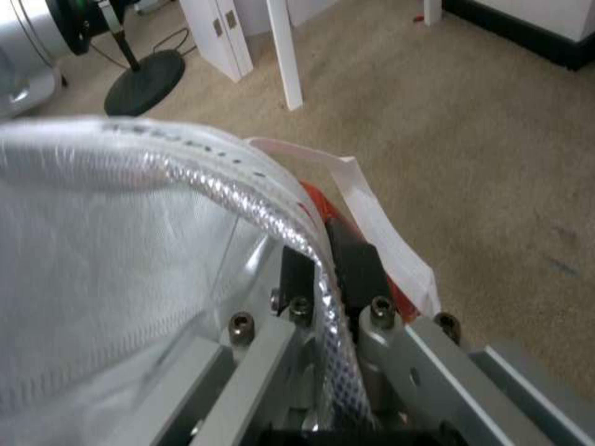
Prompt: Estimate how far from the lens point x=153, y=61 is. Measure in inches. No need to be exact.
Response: Looks like 57 inches.

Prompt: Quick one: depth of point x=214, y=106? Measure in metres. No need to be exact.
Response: Maybe 1.13 metres.

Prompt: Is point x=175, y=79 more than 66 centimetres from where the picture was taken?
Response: Yep

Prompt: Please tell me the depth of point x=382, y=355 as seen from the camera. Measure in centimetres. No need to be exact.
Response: Close to 9 centimetres.

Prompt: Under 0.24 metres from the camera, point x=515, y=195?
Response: Nope

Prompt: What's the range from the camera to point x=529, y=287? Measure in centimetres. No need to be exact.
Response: Looks like 50 centimetres.

